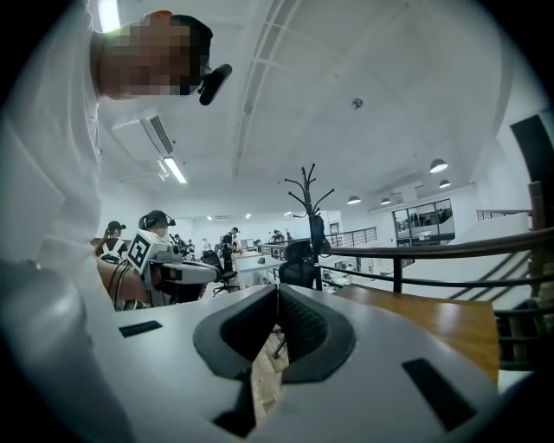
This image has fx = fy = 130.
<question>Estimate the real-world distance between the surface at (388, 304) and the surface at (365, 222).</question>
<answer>Close to 6.38 m.</answer>
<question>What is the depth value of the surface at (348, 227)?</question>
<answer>5.65 m from the camera.</answer>
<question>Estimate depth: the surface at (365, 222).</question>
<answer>5.76 m from the camera.</answer>
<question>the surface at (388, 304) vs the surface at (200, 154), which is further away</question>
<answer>The surface at (200, 154) is more distant.</answer>
